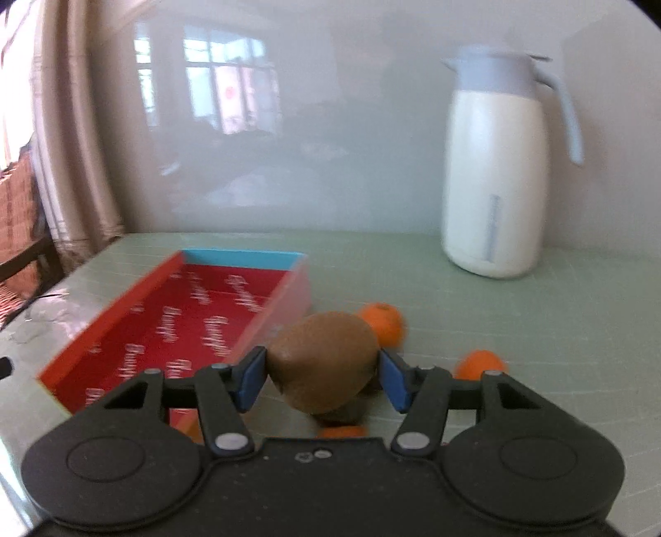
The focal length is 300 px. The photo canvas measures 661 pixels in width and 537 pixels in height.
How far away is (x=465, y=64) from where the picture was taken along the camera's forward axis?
24.4 centimetres

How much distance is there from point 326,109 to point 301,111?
4.1 centimetres

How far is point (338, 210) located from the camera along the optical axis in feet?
1.613

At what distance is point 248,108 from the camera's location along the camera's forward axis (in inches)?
17.63

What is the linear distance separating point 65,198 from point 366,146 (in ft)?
2.270

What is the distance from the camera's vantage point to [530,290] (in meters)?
0.297

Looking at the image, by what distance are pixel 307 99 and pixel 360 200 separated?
0.181m

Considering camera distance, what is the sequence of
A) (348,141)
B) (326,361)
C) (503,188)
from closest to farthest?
(326,361) < (503,188) < (348,141)

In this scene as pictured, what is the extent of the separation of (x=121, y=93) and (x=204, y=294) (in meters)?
0.569

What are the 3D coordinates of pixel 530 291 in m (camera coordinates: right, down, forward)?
(0.234, 0.012, 0.295)

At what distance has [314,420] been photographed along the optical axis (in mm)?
202

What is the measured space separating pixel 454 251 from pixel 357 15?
1.187ft

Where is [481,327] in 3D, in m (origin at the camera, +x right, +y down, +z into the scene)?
(0.147, 0.044, 0.262)

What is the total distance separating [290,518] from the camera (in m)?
0.038

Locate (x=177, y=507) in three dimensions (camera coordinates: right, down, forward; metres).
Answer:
(-0.024, 0.037, 0.036)

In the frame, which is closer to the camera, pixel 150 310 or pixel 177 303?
pixel 150 310

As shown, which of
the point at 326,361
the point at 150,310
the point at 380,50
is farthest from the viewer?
the point at 380,50

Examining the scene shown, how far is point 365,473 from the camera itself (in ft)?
0.159

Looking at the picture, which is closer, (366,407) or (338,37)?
(366,407)

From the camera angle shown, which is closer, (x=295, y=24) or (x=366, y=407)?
(x=366, y=407)

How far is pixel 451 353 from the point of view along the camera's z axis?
0.794 ft

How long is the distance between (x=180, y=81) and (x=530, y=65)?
1.863ft

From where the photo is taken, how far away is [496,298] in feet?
0.971
